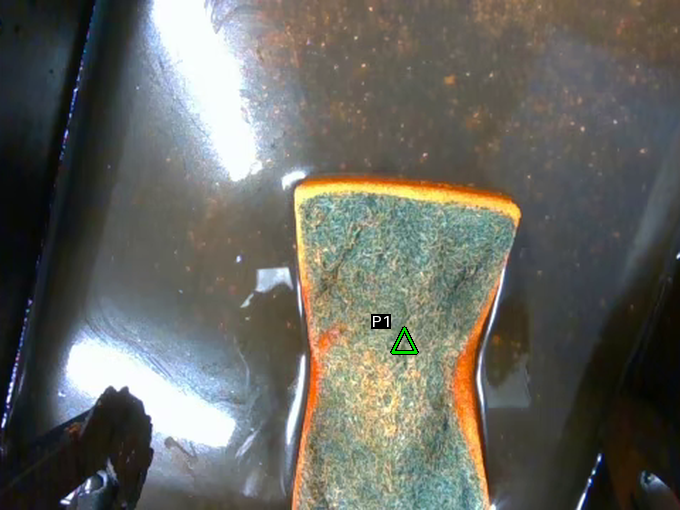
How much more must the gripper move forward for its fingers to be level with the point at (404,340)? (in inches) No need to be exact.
1
